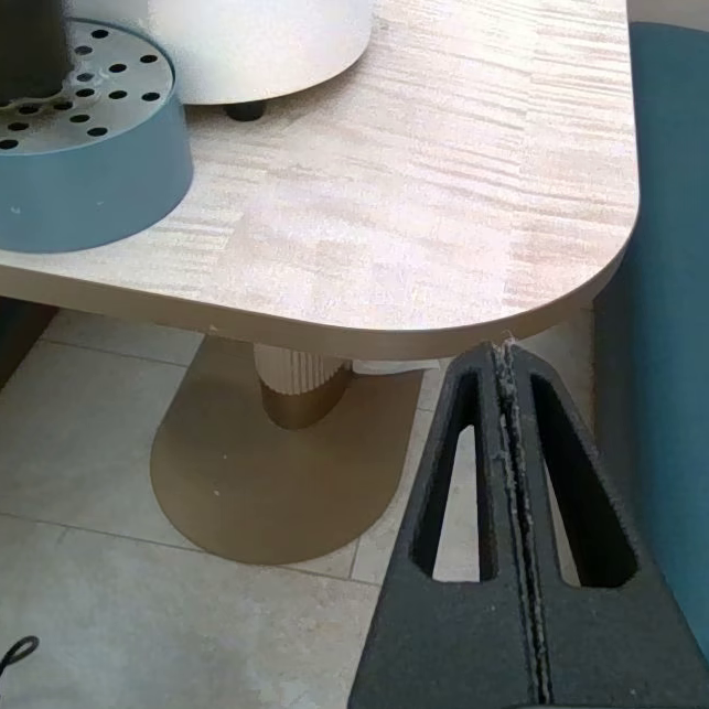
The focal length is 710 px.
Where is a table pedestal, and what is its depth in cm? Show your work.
Position in the image: (270, 492)
Endpoints: (155, 437), (398, 478)
Size in pixels = √((398 - 155)² + (478 - 437)²) = 246 px
True size ≈ 39.4 cm
Depth = focal length · true size / size in pixels = 710 · 39.4 / 246 = 113.7 cm
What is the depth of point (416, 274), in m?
0.32
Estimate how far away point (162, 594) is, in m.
0.97
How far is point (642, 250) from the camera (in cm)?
83.5
